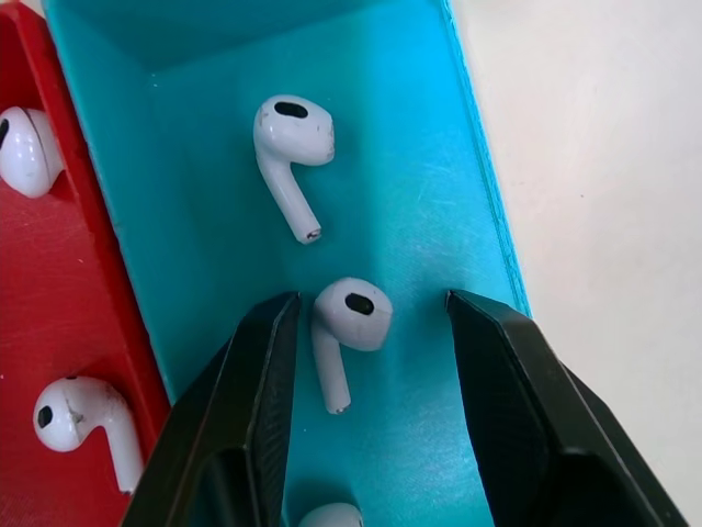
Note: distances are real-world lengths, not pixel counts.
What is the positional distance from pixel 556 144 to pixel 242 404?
0.313 feet

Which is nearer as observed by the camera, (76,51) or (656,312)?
(76,51)

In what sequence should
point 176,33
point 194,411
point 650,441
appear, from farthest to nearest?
point 650,441 → point 176,33 → point 194,411

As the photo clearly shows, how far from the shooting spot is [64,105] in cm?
7.9

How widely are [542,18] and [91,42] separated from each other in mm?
100

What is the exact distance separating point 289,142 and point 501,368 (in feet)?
0.197

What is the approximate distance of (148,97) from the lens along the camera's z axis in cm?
9.4

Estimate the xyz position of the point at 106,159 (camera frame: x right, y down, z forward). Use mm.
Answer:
(-44, -19, 79)

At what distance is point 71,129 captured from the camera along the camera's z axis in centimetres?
8.0

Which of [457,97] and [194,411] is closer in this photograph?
[194,411]

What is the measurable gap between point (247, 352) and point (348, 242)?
0.128 feet

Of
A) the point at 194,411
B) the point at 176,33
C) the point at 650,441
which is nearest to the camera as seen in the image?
the point at 194,411

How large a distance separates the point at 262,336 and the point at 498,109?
79 mm

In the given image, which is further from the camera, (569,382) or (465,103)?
(465,103)

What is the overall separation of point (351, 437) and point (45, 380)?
0.267ft

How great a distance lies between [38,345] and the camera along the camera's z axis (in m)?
0.111

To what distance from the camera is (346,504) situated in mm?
107

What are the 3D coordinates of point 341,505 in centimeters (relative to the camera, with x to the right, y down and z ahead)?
(-0.1, 6.0, 10.6)

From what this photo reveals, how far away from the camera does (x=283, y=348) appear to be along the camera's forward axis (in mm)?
79

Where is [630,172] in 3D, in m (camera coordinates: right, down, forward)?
(0.072, -0.023, 0.109)

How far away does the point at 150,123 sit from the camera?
0.306ft

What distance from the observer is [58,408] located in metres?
0.094

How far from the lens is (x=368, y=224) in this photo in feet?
0.325
